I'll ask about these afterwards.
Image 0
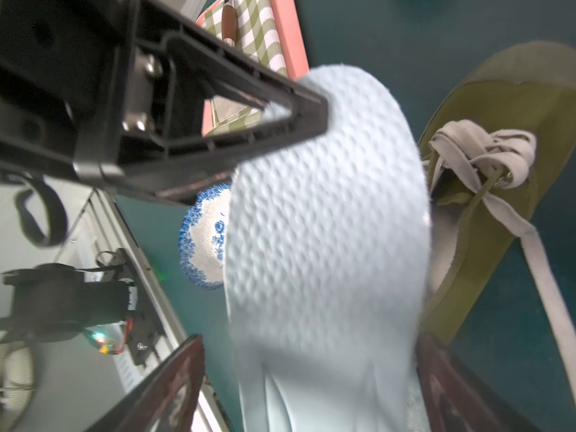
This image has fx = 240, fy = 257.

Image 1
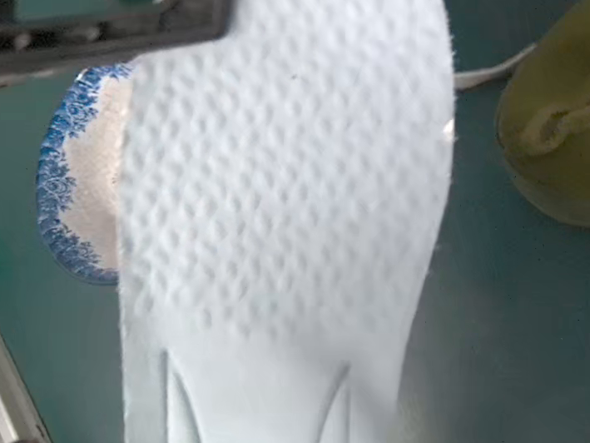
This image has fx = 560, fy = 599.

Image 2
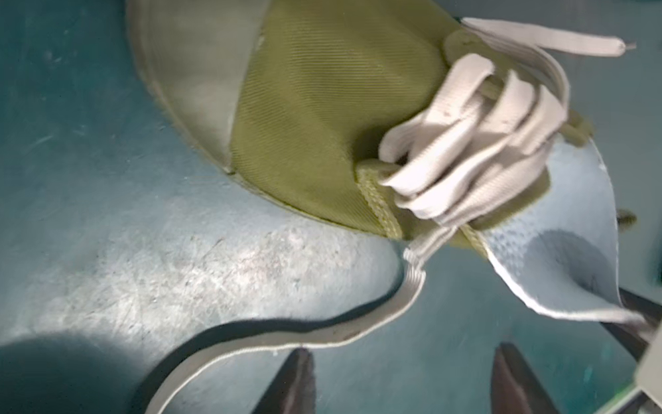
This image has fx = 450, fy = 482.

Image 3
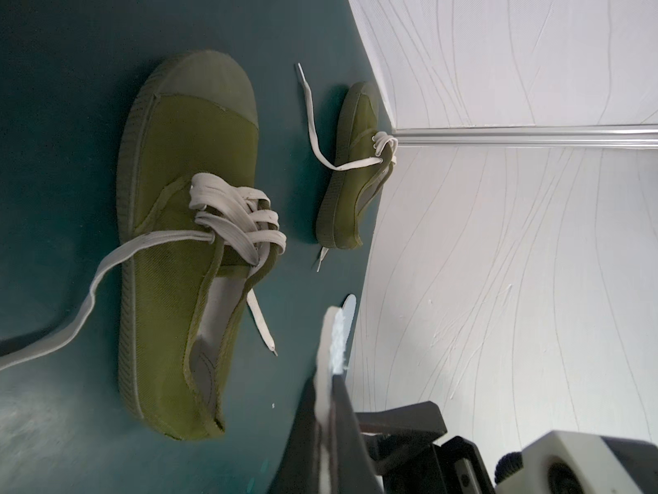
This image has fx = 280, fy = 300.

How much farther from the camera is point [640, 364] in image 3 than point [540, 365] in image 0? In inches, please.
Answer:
13.7 in
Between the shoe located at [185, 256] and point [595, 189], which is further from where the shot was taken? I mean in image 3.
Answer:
point [595, 189]
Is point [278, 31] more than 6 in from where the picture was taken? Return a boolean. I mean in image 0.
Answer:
true
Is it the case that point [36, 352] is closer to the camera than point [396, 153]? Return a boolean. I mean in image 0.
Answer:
false
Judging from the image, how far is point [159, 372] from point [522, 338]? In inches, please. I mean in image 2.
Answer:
about 9.8 in
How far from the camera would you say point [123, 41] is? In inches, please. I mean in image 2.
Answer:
about 6.3 in
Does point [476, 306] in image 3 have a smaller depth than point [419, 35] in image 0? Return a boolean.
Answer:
false
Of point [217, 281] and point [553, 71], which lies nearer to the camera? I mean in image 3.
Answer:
point [217, 281]
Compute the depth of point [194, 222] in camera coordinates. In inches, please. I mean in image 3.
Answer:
about 6.5 in
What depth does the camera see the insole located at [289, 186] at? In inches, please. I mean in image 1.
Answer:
about 5.4 in
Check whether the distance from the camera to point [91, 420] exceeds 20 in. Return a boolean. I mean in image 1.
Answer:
false
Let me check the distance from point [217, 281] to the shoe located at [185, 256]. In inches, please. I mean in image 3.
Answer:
about 1.2 in
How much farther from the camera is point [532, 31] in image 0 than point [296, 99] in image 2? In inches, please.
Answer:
2.7 in
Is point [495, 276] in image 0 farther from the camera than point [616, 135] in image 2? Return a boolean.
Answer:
false
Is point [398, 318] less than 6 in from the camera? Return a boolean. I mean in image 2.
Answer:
false
